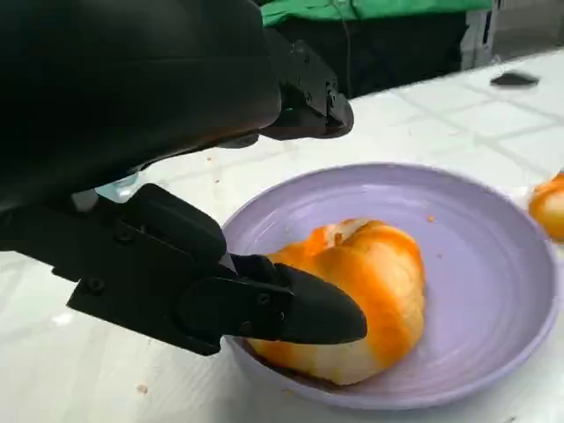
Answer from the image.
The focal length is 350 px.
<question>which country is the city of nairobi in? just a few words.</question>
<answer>it's in kenya</answer>
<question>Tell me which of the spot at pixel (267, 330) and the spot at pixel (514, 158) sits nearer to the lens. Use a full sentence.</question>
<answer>Of the spot at pixel (267, 330) and the spot at pixel (514, 158), the one in front from the camera's view is the spot at pixel (267, 330).</answer>
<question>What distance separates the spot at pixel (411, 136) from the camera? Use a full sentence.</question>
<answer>The spot at pixel (411, 136) lies at roughly 40.0cm from the camera.</answer>
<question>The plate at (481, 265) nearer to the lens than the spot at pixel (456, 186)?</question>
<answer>yes</answer>
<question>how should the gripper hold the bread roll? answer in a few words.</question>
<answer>gently, without squashing it</answer>
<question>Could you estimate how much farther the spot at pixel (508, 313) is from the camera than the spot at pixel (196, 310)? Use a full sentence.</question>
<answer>Seen from the camera, the spot at pixel (508, 313) lies further off than the spot at pixel (196, 310) by about 8.7cm.</answer>
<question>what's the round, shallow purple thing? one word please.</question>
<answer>plate</answer>
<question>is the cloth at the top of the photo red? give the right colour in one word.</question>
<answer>green</answer>
